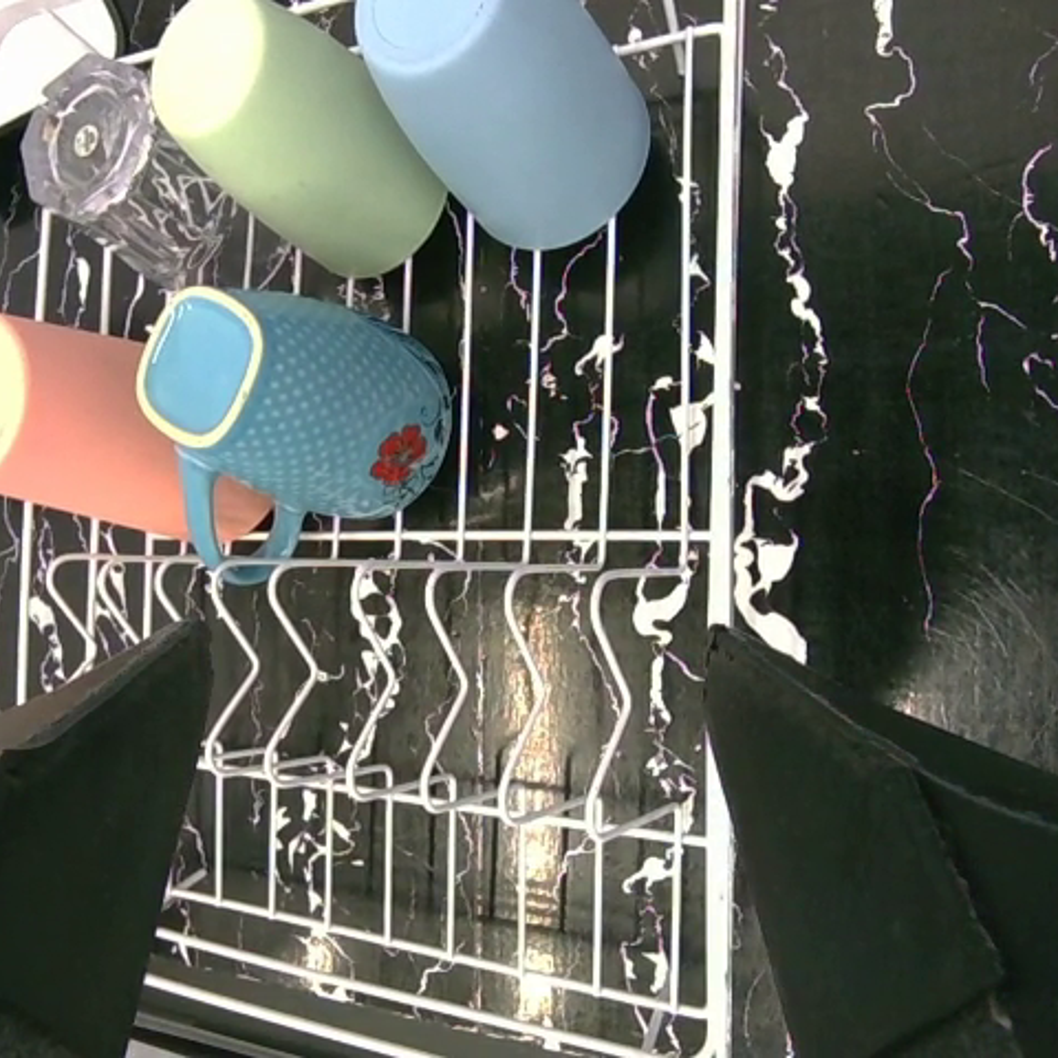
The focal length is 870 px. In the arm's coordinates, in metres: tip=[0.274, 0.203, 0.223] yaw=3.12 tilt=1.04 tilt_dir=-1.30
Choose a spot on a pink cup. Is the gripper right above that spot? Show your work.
Pink cup: at (27, 413)
Spot straight below the gripper: (692, 634)
Gap right in the image ≈ -0.180 m
Gap up in the image ≈ 0.073 m
Image right, in the arm's axes = (cos(yaw), sin(yaw)) = (cos(3.12), sin(3.12)) = (-1.000, 0.022)
Image up, in the arm's axes = (-sin(yaw), cos(yaw)) = (-0.022, -1.000)
Move = gap right × image right + gap up × image up = -0.180 × (-1.000, 0.022) + 0.073 × (-0.022, -1.000) = (0.178, -0.077) m
Goal = tip + move = (0.274, 0.203) + (0.178, -0.077) = (0.452, 0.126) m
Distance to move = √(0.178² + (-0.077)²) = 0.194 m
Lined up (within 0.02 m)? 0.194 ≥ 0.02, so no
